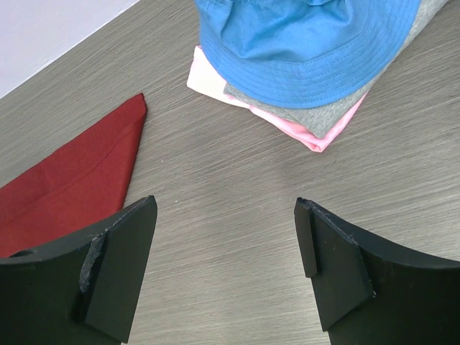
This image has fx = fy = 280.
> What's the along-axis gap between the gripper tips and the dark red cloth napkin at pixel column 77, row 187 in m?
I'd say 0.204 meters.
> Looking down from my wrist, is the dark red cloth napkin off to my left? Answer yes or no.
Yes
